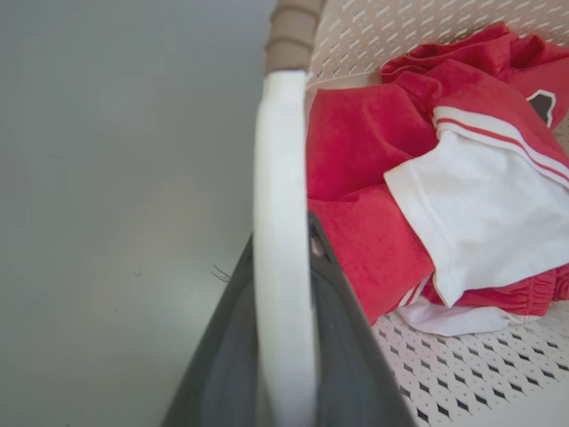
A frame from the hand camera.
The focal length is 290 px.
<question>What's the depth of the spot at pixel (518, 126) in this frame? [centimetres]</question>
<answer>15.4 cm, roughly.</answer>
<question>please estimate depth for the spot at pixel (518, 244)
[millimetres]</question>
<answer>Its depth is about 168 mm.</answer>
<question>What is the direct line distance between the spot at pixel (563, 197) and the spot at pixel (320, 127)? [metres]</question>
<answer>It comes to 0.145 m.</answer>
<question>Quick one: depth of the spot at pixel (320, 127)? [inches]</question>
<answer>Somewhere near 6.6 in.</answer>
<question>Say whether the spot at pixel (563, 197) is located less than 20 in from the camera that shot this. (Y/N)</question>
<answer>Y.</answer>
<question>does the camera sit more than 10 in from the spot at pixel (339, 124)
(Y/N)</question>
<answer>N.</answer>
